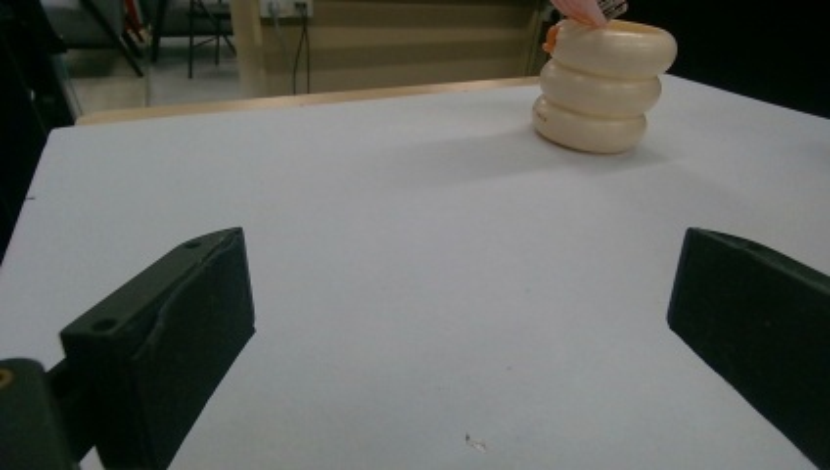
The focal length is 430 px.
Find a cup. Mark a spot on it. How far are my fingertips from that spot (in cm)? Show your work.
Where the fingertips would meet: pixel (450, 262), depth: about 11.4 cm
Cup: pixel (603, 87), depth: about 34.5 cm
Forward = object depth - fingertip depth = 34.5 - 11.4 = 23.1 cm
Right of the fingertips: about 14.5 cm
Down from the fingertips: about -12.8 cm
Straight-line distance = sqrt(forward^2 + right^2 + down^2) = sqrt(23.1^2 + 14.5^2 + (-12.8)^2) = 30.1 cm
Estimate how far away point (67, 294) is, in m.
0.192
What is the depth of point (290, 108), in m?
0.418
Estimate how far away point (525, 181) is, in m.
0.325
